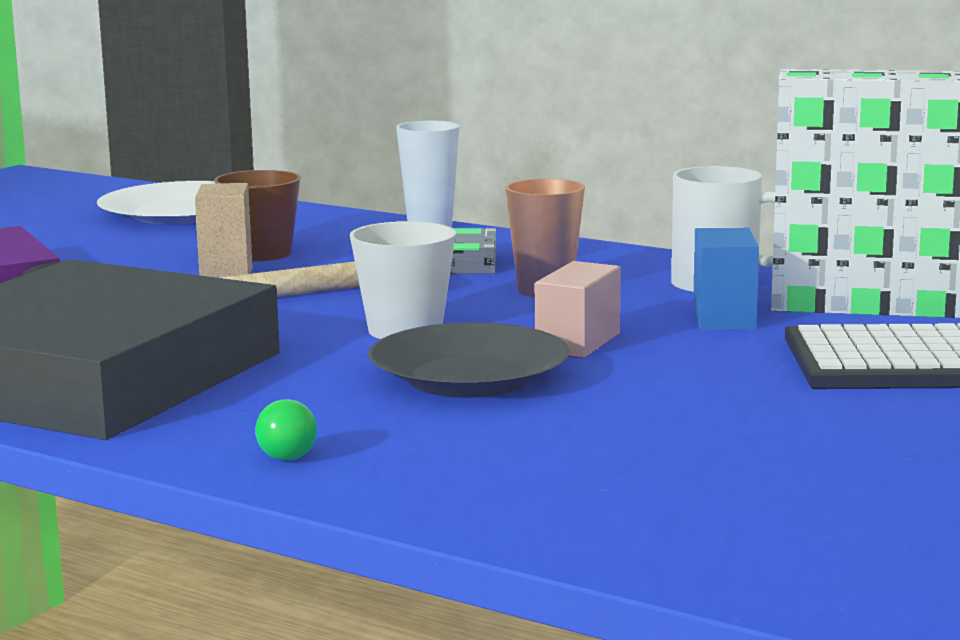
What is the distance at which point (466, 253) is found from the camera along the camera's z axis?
66.50 inches

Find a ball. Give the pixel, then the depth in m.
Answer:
[286, 430], 1.189 m

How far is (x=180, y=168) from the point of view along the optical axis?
3.141m

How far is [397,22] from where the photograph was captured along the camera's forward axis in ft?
12.961

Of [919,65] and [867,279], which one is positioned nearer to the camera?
[867,279]

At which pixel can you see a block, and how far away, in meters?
(725, 278), 1.490 meters

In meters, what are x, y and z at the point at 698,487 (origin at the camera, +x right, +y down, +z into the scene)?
(0.146, 0.112, 1.155)

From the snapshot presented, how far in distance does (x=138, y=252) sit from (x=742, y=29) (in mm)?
2394

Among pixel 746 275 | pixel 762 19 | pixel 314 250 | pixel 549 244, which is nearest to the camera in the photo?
pixel 746 275

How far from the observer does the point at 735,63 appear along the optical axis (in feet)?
12.925

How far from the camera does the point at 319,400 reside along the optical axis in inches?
52.62

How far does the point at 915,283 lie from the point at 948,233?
0.053m

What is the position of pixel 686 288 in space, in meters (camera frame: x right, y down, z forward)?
(0.194, -0.030, 1.629)

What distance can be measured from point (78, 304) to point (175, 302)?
0.254 feet

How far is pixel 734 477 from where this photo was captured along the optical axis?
117.1 cm

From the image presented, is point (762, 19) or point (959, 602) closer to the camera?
point (959, 602)

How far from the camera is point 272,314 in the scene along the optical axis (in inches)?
56.54

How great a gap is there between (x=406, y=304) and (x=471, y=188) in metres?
2.599

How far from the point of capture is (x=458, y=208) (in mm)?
4066
